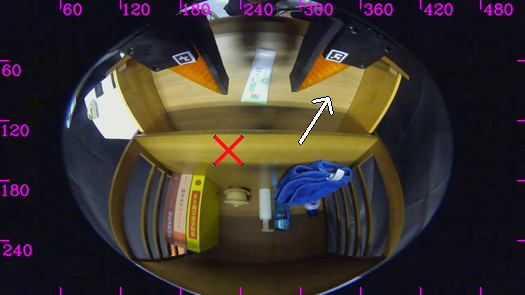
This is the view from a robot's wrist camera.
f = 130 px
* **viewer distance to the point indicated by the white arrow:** 257 mm
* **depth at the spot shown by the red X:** 245 mm
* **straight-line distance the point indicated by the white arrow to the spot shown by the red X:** 258 mm
